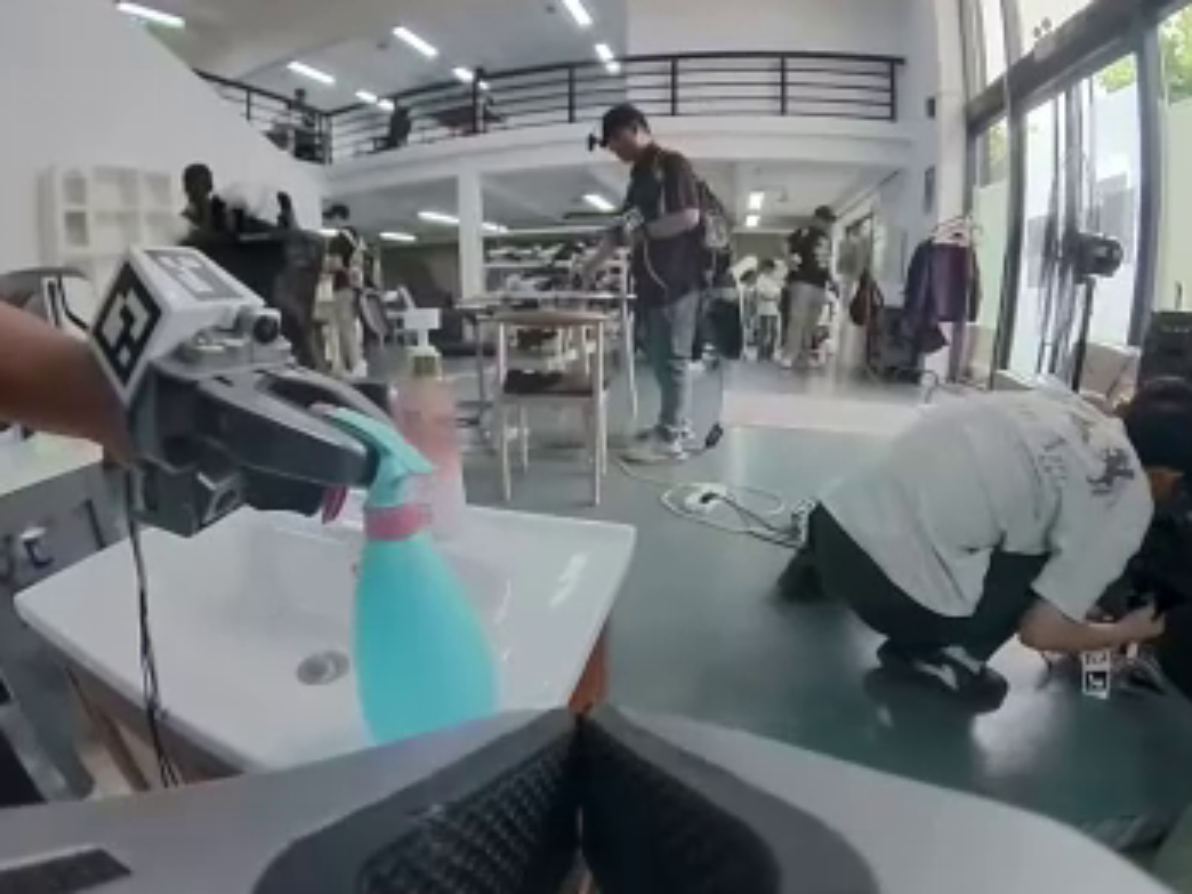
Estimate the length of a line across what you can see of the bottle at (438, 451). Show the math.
True size ≈ 20.3 cm
Edges: (407, 355), (461, 521)
Size in pixels = √((461 − 407)² + (521 − 355)²) = 175 px
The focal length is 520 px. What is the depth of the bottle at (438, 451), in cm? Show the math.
Depth = focal length × true size / size in pixels = 520 × 20.3 / 175 = 60.3 cm
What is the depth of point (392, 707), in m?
0.261
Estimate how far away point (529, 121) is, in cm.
652.4
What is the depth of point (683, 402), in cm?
236.8
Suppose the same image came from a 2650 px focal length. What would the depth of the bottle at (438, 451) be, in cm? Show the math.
Depth = focal length × true size / size in pixels = 2650 × 20.3 / 175 = 307.4 cm
